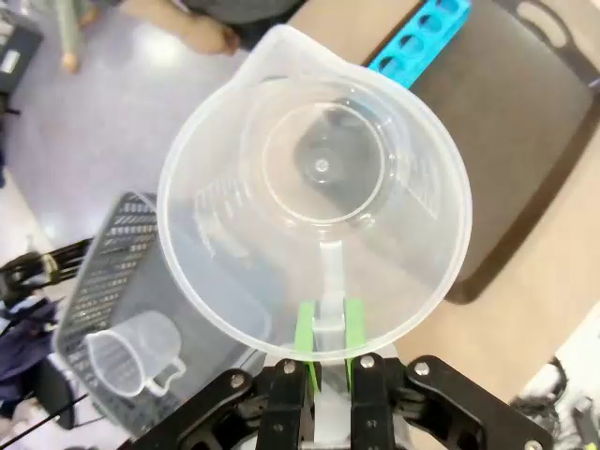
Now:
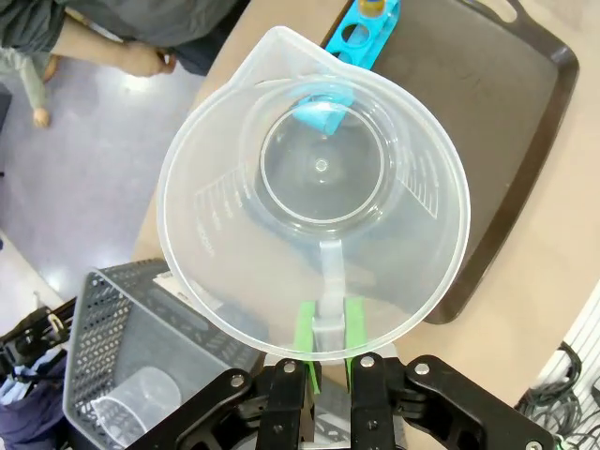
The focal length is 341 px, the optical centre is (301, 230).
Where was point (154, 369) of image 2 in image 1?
[157, 315]
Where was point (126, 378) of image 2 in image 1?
[124, 320]
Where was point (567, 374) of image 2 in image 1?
[553, 390]
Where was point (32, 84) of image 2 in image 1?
[68, 28]
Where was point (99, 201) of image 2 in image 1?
[113, 154]
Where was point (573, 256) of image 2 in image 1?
[583, 267]
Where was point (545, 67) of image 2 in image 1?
[582, 93]
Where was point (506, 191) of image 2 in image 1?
[534, 193]
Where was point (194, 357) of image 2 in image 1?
hidden
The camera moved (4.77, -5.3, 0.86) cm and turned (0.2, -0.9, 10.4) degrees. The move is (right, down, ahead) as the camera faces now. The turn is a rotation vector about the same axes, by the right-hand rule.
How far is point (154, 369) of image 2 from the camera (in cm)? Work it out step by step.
Match in image 1: (157, 315)
Lens distortion: too large to triangulate
Depth by eye: about 46.8 cm
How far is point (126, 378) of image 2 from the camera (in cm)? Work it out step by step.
Match in image 1: (124, 320)
Lens distortion: too large to triangulate
Depth by eye: about 49.3 cm
